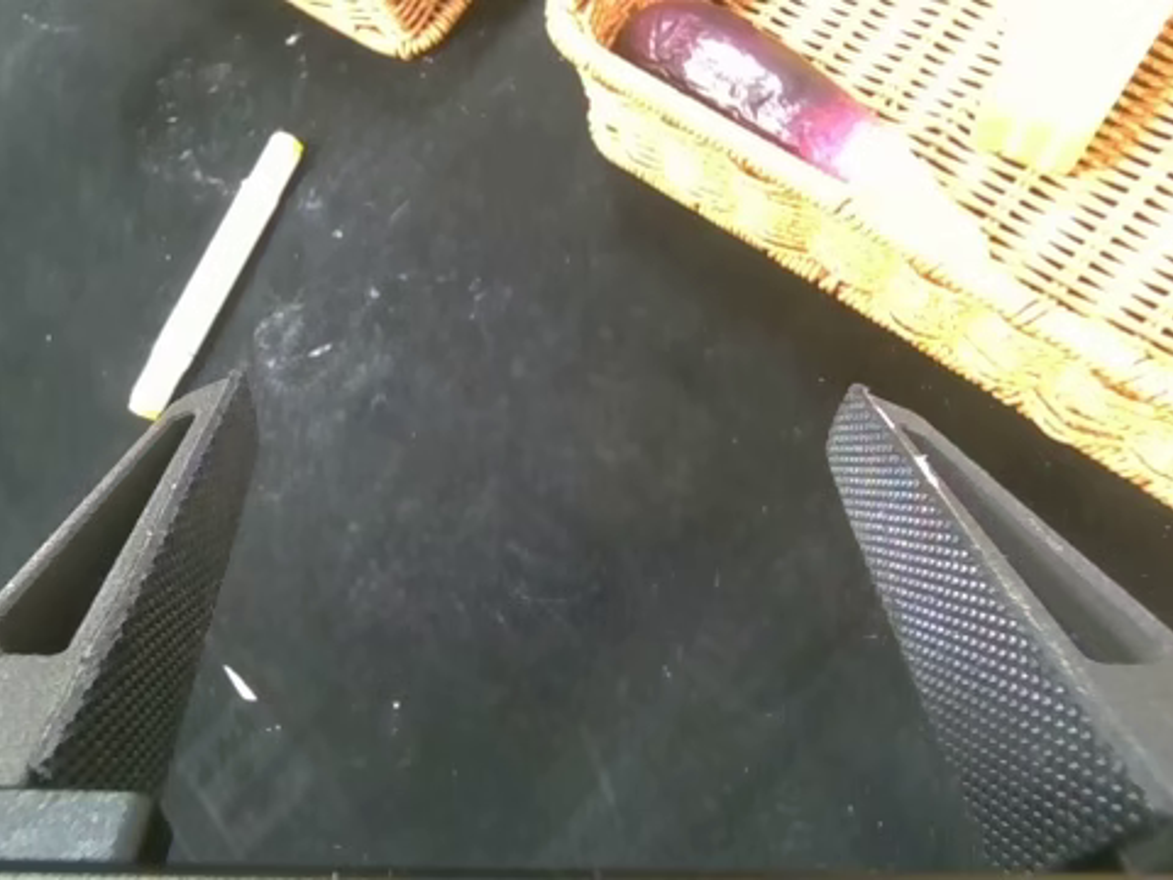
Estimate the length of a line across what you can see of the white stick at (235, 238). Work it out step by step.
True span ≈ 15.5 cm
Endpoints: (139, 415), (290, 138)
Apparent span = sqrt((290 - 139)^2 + (415 - 138)^2) = 315 px
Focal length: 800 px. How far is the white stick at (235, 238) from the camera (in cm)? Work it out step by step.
Depth = focal length * true span / apparent span = 800 * 15.5 / 315 = 39.4 cm
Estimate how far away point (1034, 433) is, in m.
0.254
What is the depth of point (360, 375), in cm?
35.3
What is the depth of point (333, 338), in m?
0.362
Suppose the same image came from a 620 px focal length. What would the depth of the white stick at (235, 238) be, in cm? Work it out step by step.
Depth = focal length * true span / apparent span = 620 * 15.5 / 315 = 30.5 cm
